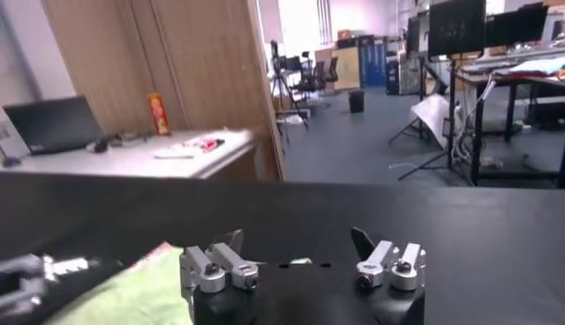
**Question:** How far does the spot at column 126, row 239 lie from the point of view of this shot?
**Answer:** 538 mm

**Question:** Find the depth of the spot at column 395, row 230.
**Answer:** 438 mm

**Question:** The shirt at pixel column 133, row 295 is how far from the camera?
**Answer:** 344 mm

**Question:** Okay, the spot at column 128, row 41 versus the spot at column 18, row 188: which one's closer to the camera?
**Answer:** The spot at column 18, row 188

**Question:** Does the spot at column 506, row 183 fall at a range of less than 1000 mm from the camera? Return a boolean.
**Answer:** False

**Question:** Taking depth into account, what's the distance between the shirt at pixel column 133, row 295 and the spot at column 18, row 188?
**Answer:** 954 mm

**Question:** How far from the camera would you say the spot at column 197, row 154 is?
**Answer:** 1006 mm

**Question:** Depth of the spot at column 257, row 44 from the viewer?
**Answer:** 1012 mm

